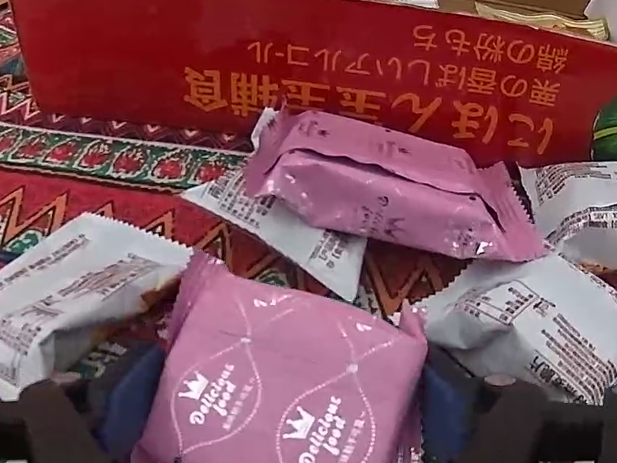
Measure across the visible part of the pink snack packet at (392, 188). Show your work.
Real size ≈ 9.1 cm
Edge pixels: (256, 152), (535, 226)
Apparent size = √((535 - 256)² + (226 - 152)²) = 289 px
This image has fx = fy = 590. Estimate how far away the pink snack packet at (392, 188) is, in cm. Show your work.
Depth = focal length · real size / apparent size = 590 · 9.1 / 289 = 18.6 cm
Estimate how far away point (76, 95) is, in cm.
26.2
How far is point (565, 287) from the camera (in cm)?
15.2
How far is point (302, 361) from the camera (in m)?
0.122
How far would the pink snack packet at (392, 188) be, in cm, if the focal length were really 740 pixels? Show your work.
Depth = focal length · real size / apparent size = 740 · 9.1 / 289 = 23.3 cm
